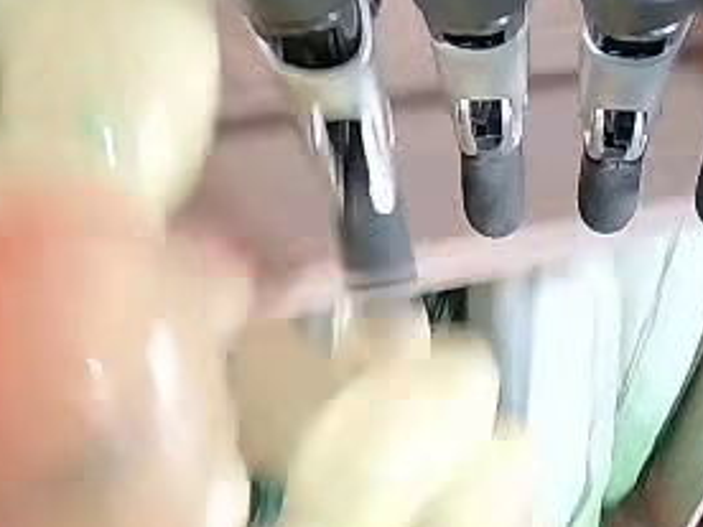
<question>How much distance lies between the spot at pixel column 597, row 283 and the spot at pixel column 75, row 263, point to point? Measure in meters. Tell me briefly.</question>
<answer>Straight line: 0.278 meters.</answer>
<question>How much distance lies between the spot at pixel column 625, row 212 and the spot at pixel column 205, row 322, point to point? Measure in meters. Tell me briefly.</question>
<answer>Straight line: 0.109 meters.</answer>
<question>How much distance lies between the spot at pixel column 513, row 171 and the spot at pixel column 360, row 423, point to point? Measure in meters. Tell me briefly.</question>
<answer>Straight line: 0.077 meters.</answer>
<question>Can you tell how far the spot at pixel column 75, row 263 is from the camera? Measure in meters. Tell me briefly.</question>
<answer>Looks like 0.084 meters.</answer>
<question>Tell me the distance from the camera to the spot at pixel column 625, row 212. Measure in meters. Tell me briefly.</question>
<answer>Approximately 0.168 meters.</answer>
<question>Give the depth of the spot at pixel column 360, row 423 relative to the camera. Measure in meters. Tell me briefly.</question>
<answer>It's roughly 0.105 meters from the lens.</answer>
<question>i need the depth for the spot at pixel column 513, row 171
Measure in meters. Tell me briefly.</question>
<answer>0.163 meters from the camera.</answer>
